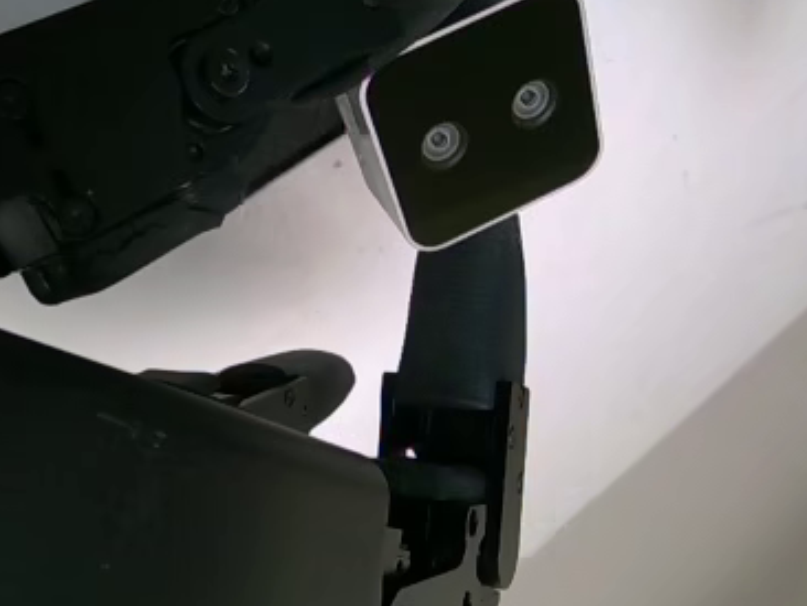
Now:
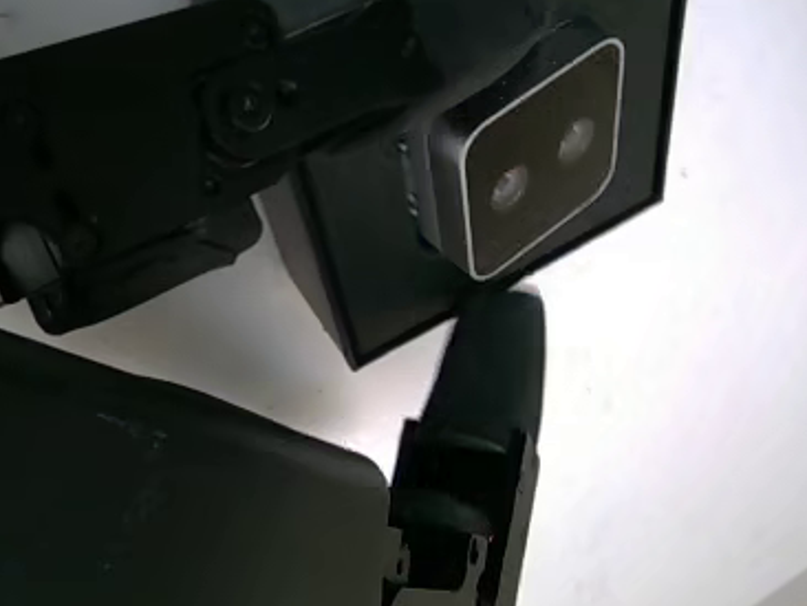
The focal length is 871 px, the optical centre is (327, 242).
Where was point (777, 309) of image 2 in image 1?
[628, 155]
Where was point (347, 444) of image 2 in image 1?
[232, 305]
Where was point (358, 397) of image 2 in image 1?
[237, 257]
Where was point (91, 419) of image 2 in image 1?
on the gripper
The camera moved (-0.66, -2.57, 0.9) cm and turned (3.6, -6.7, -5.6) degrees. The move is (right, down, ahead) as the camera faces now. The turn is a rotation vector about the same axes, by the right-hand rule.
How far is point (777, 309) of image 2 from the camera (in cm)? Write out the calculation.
Match in image 1: (628, 155)
Lens distortion: small
Without the rotation = (628, 155) rotated by (-3.6, 6.7, 5.6) degrees = (751, 243)
Parallax in y = 243 - 309 = -66 px
Pixels from centre = 243 - 242 = 1 px
Depth = (focal length * move down - pixels from centre * move ahead) / parallax = (871 * (-2.57) - 1 * 0.9) / (-66) = (-2238.47 - 0.9) / (-66) = -2239.37 / (-66) = 33.9 cm
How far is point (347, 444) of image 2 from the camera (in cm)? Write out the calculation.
Match in image 1: (232, 305)
Lens distortion: small
Without the rotation = (232, 305) rotated by (-3.6, 6.7, 5.6) degrees = (325, 355)
Parallax in y = 355 - 444 = -89 px
Pixels from centre = 355 - 242 = 113 px
Depth = (focal length * move down - pixels from centre * move ahead) / parallax = (871 * (-2.57) - 113 * 0.9) / (-89) = (-2238.47 - 101.7) / (-89) = -2340.17 / (-89) = 26.3 cm
